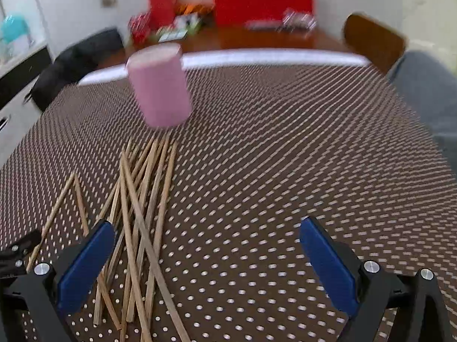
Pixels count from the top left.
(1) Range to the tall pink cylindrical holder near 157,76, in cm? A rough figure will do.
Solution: 30 cm
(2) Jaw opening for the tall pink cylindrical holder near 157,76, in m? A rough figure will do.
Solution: 0.08 m
